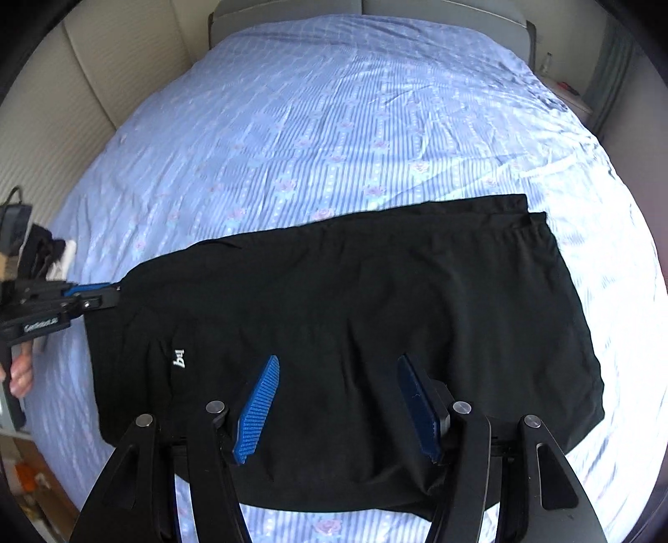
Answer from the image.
the black pants near <355, 301> z distance from camera	8.8 inches
the point at <425, 283> to the black pants near <355, 301> straight line	2.6 inches
the point at <265, 467> distance to camera	6.6 inches
